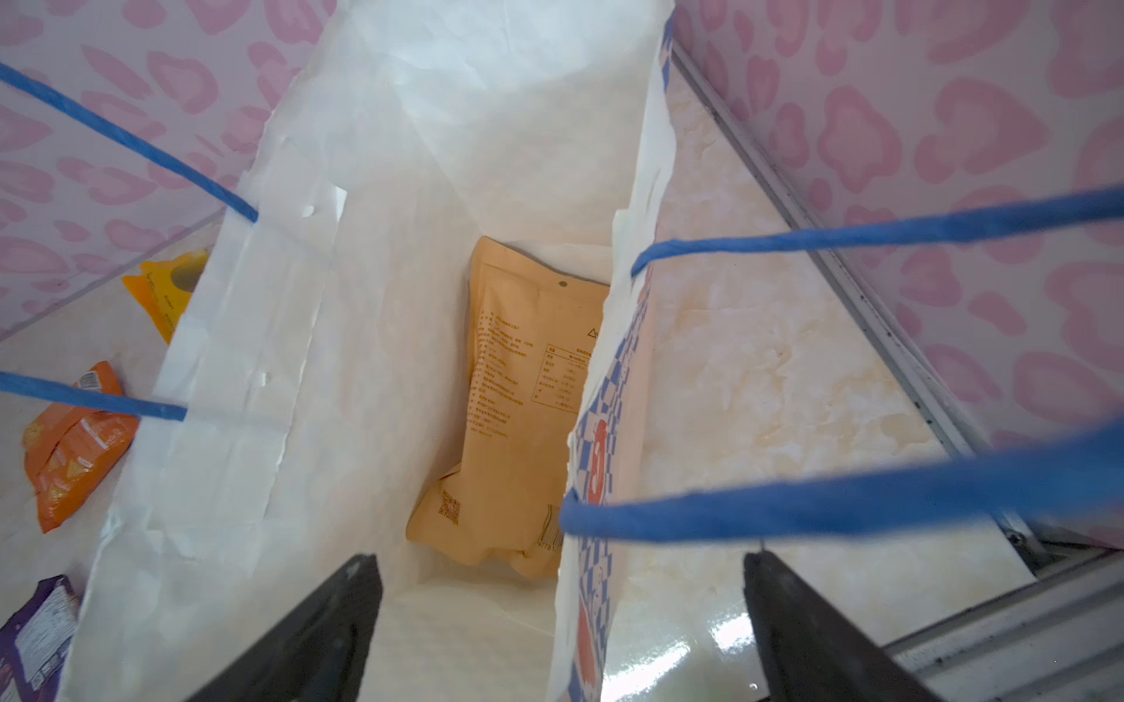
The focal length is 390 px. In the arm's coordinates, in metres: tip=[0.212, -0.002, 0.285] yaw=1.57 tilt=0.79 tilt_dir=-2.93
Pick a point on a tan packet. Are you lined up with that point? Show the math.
Tan packet: at (486, 513)
Going straight down, the gripper lands at: (554, 576)
Error right in the image ≈ -0.103 m
Error up in the image ≈ -0.002 m
Image right, in the arm's axes = (cos(yaw), sin(yaw)) = (cos(1.57), sin(1.57)) = (0.001, 1.000)
Image up, in the arm's axes = (-sin(yaw), cos(yaw)) = (-1.000, 0.001)
Move = error right · image right + error up · image up = -0.103 · (0.001, 1.000) + (-0.002) · (-1.000, 0.001) = (0.002, -0.103) m
Target = tip + move = (0.212, -0.002) + (0.002, -0.103) = (0.214, -0.105) m
Distance to move = √(0.002² + (-0.103)²) = 0.103 m
Lined up (within 0.02 m)? 0.103 ≥ 0.02, so no
